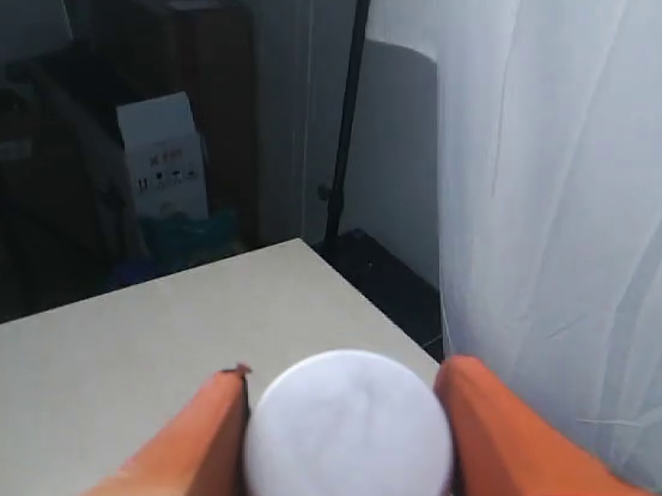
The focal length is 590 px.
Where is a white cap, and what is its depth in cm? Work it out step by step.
Position in the image: (348, 454)
Opposite edges: (244, 455), (451, 455)
Apparent span = 451 - 244 = 207 px
Real span: about 3.5 cm
Depth = focal length * real span / apparent span = 590 * 3.5 / 207 = 10.0 cm
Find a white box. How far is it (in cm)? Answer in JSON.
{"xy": [159, 153], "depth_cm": 155.4}
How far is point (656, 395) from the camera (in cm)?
61.2
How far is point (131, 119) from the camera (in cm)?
146.7
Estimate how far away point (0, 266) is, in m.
1.582
